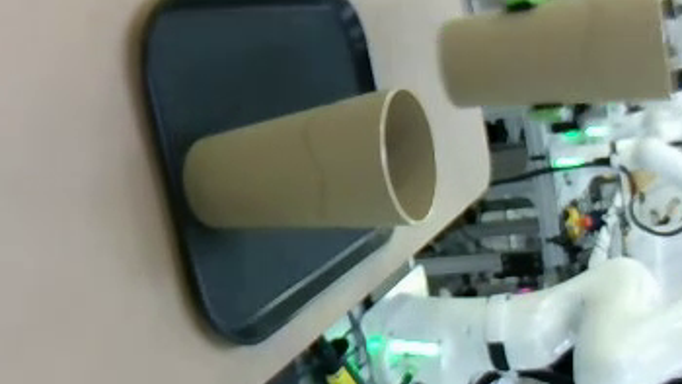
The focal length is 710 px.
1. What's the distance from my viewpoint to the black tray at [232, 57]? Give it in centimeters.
Its depth is about 54.4 cm.
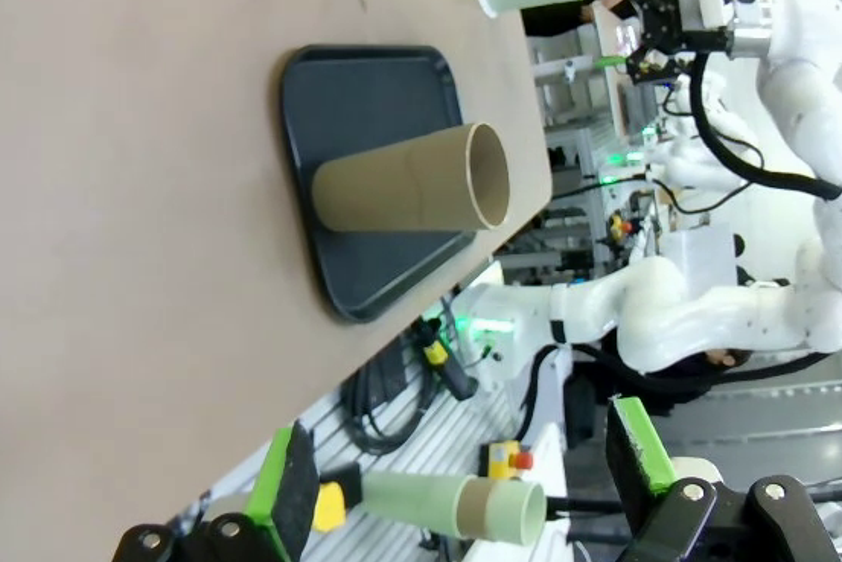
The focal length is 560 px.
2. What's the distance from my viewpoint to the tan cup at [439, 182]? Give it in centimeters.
Its depth is about 40.6 cm.
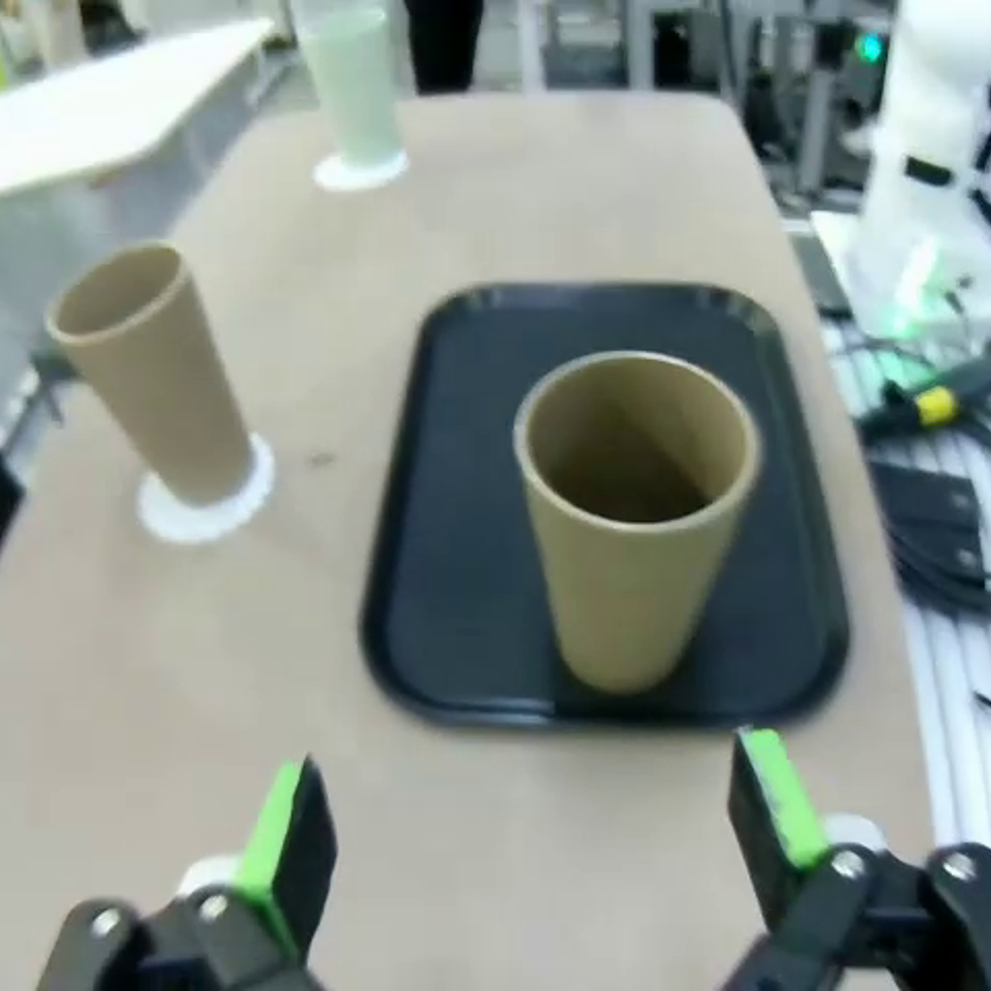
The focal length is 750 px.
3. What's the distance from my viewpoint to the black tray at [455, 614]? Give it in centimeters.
Its depth is about 41.1 cm.
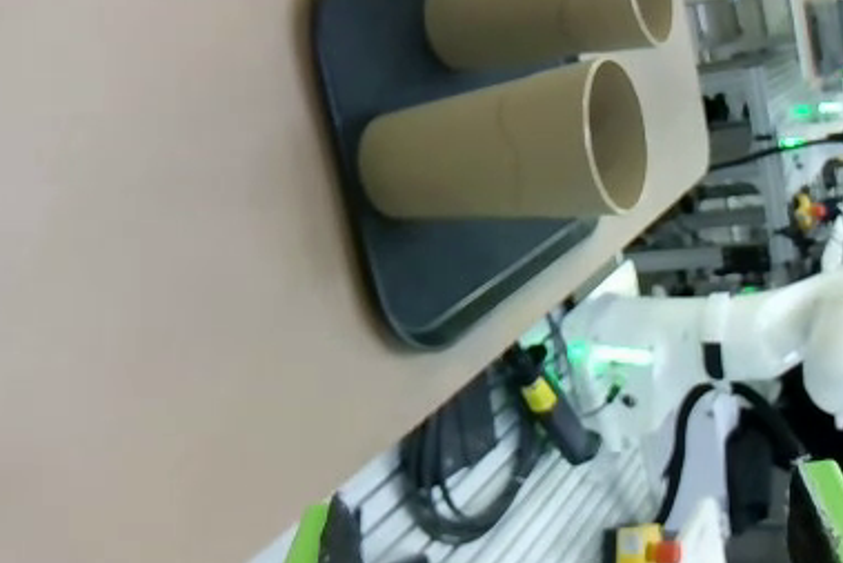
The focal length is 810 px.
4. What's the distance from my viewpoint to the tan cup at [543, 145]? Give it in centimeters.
Its depth is about 40.6 cm.
